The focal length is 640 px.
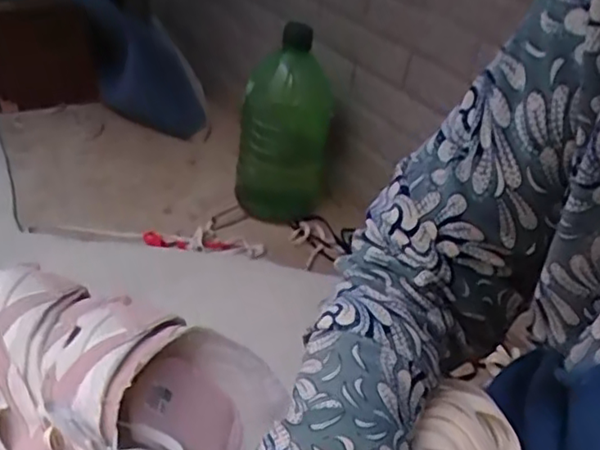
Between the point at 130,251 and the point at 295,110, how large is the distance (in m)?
0.371

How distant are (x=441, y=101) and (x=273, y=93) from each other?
0.298 m

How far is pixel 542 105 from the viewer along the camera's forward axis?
271 mm

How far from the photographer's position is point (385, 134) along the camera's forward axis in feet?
4.479

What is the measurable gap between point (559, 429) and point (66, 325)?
42.8 cm

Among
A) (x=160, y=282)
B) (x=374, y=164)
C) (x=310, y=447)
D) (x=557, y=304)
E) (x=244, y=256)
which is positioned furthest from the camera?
(x=374, y=164)

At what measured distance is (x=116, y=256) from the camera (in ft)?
3.404

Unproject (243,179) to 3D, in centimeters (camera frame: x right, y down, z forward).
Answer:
(-11.2, -9.0, 126.8)

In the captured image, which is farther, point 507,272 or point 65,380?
point 65,380

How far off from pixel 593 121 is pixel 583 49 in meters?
0.029

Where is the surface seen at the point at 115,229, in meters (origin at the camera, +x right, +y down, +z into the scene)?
(-0.347, 0.008, 1.195)

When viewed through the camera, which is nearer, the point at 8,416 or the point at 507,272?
the point at 507,272

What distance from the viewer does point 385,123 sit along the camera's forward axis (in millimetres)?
1352

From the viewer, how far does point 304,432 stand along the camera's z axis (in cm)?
26.6

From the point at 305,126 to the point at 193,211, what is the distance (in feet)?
0.928

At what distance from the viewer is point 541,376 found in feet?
1.321

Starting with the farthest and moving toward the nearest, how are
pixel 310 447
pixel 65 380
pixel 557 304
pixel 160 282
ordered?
pixel 160 282
pixel 65 380
pixel 557 304
pixel 310 447

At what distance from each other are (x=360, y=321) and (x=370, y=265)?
0.030 metres

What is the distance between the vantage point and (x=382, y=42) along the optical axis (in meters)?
1.075

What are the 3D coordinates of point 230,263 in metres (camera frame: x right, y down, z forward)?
(-0.121, 0.066, 1.106)

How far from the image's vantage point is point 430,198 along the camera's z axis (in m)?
0.316

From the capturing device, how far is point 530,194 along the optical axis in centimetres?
28.5

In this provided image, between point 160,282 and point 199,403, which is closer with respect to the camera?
point 199,403
